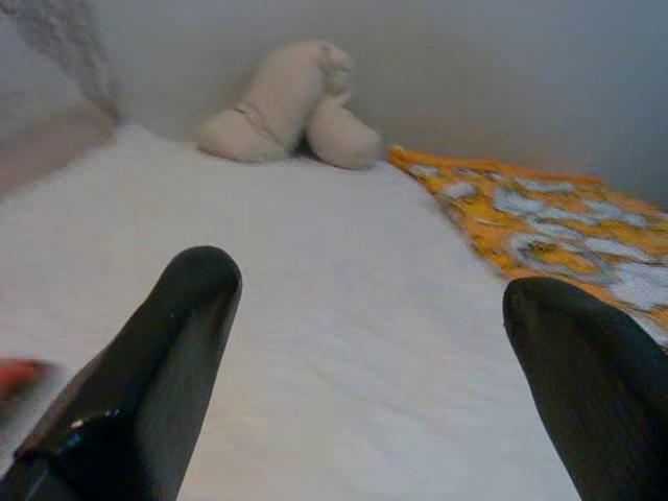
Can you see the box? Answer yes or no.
No
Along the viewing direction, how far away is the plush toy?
105.1 centimeters
